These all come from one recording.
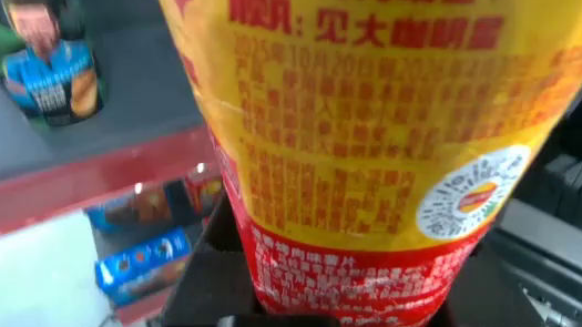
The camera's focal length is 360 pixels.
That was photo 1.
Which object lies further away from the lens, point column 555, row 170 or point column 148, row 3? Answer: point column 555, row 170
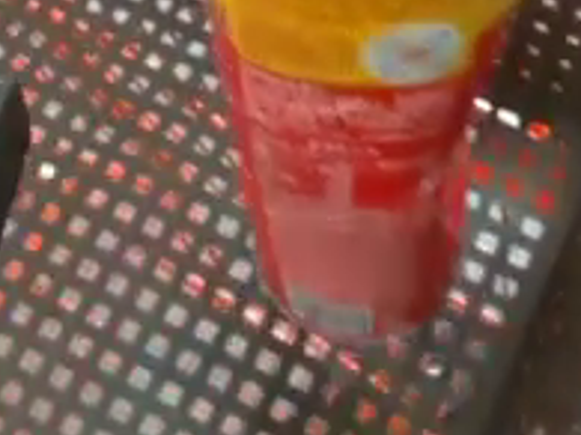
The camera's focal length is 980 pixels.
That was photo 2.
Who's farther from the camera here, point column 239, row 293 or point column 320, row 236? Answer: point column 239, row 293
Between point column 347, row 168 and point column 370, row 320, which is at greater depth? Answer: point column 370, row 320
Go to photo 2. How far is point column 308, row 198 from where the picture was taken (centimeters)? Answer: 18.9 centimeters
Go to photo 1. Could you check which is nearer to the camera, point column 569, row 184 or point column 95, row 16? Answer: point column 95, row 16
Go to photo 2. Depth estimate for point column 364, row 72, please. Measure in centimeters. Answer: 14.5 centimeters
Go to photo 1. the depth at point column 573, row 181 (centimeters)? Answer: 44.9 centimeters
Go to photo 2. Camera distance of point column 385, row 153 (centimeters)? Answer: 16.8 centimeters
